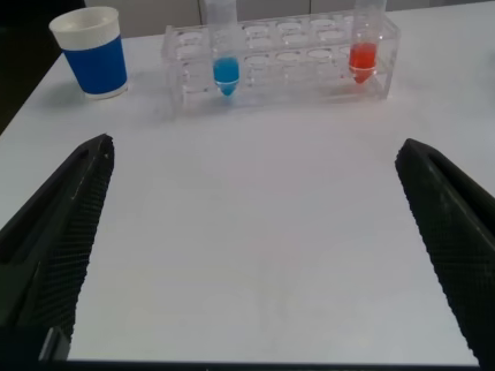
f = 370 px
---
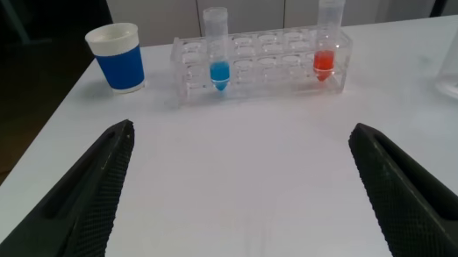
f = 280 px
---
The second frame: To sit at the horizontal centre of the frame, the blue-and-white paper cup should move right.
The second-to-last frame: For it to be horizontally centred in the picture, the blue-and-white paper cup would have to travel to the right.
